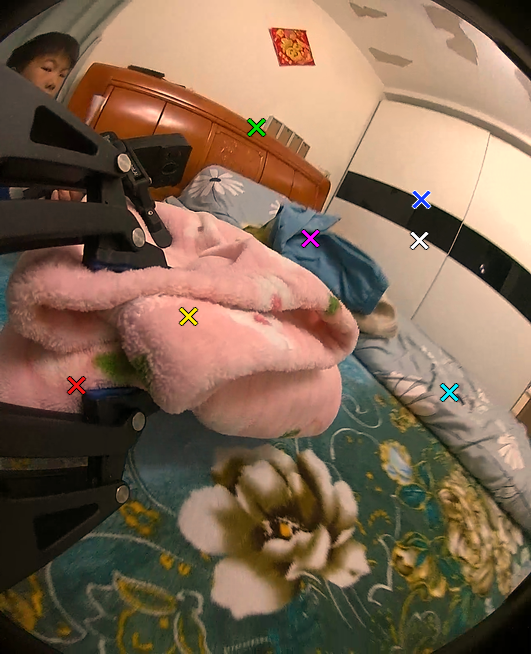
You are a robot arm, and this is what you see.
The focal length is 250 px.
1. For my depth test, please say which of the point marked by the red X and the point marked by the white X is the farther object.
The point marked by the white X.
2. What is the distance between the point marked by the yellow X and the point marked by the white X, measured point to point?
187.8 cm.
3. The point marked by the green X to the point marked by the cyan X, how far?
144.1 cm.
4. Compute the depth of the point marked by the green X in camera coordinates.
105.5 cm.
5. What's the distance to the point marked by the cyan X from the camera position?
40.7 cm.
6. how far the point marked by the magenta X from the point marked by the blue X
154.2 cm.
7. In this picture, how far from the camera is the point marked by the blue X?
132.4 cm.
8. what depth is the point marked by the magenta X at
53.1 cm.
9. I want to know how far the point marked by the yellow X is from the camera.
8.3 cm.
